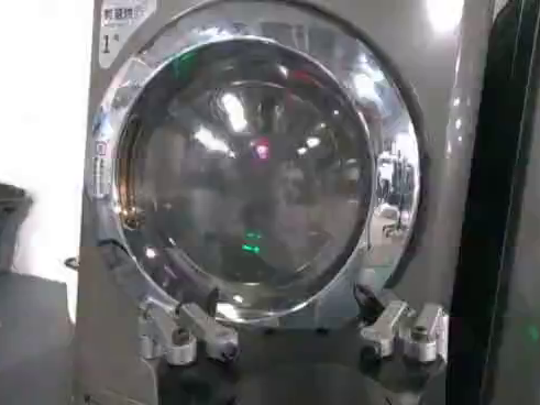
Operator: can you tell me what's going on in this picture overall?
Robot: the camera is facing the front of a big grey machine with a shiny round glass door, like a laundry washer or dryer. metallic gripper parts stick up at the bottom left and right. there's a bright white area and a dark bin-like object off to the left.
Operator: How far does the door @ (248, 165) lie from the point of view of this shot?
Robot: About 68.0 cm from the camera.
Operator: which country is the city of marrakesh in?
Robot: it's in morocco
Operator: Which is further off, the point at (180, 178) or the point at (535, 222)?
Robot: Looks like the point at (180, 178).
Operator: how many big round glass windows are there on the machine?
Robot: there's just one.
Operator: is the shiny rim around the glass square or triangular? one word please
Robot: round
